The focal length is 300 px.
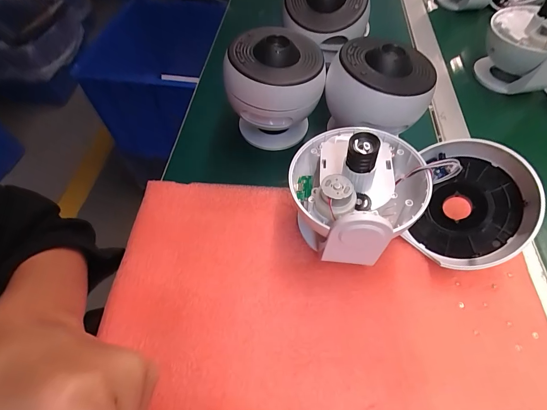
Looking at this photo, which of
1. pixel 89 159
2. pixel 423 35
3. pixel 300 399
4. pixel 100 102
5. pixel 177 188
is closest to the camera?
pixel 300 399

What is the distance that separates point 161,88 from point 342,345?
724 mm

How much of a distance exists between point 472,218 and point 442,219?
2.5cm

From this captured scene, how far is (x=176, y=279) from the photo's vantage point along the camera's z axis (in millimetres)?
296

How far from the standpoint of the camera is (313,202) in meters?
0.254

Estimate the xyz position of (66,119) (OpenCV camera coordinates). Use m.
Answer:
(-0.972, -0.401, 1.426)

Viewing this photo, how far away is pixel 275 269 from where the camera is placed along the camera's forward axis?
300 mm

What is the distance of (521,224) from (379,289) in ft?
0.450

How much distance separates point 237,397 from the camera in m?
0.239

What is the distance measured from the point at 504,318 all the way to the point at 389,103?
227 mm

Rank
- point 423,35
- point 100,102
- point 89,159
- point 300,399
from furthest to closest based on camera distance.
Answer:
point 89,159, point 100,102, point 423,35, point 300,399

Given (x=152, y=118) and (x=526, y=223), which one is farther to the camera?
(x=152, y=118)

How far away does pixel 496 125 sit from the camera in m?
0.493

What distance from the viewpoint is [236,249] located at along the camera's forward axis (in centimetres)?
31.5

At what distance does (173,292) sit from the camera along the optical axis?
0.288 meters

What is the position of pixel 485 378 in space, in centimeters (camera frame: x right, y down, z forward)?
(17.3, 14.1, 24.7)

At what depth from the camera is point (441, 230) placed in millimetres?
302

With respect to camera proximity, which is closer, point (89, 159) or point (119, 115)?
point (119, 115)

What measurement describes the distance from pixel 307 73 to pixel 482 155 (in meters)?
0.186

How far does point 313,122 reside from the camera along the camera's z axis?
40.9 cm

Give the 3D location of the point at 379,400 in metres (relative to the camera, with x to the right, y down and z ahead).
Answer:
(0.083, 0.153, 0.239)

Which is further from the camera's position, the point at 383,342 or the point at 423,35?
the point at 423,35

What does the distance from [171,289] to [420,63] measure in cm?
33.8
